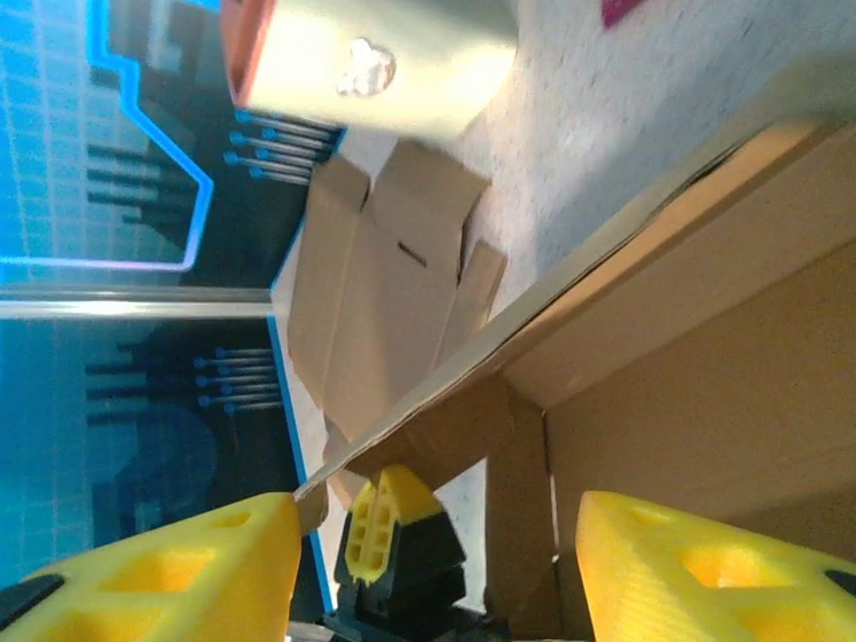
With respect to the gripper, is the box at (673, 368) located on the left or on the right?
The box at (673, 368)? right.
Distance from the jaw tips to the box at (673, 368) along the approach axis (mm)?
About 192 mm along the axis.
